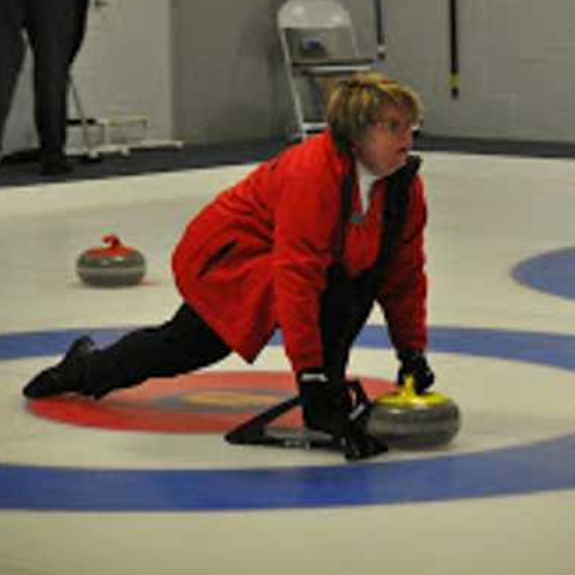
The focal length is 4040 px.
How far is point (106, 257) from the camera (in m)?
14.047
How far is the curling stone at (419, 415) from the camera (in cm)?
883.6
